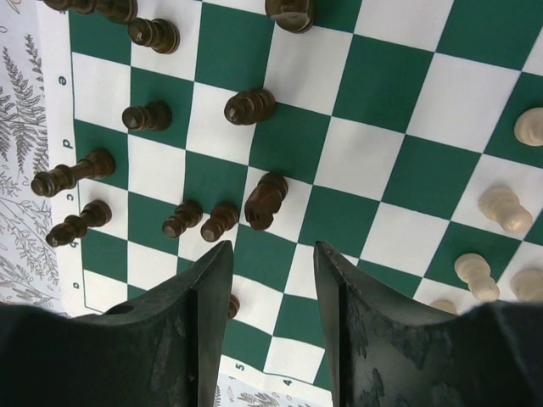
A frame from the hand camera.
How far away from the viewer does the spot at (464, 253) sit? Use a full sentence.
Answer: The spot at (464, 253) has a depth from the camera of 17.8 centimetres.
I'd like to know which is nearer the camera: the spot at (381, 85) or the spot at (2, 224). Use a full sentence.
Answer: The spot at (381, 85) and the spot at (2, 224) differ in depth, and the closer of them is the spot at (381, 85).
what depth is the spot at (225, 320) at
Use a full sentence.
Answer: The spot at (225, 320) lies at roughly 13.1 centimetres from the camera.
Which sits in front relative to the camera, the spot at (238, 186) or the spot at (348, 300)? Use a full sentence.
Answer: Between the spot at (238, 186) and the spot at (348, 300), the one more in the foreground is the spot at (348, 300).
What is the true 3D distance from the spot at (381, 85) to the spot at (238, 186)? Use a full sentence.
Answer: The distance of the spot at (381, 85) from the spot at (238, 186) is about 9.1 centimetres.
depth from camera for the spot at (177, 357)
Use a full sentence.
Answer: The spot at (177, 357) lies at roughly 7.2 centimetres from the camera.
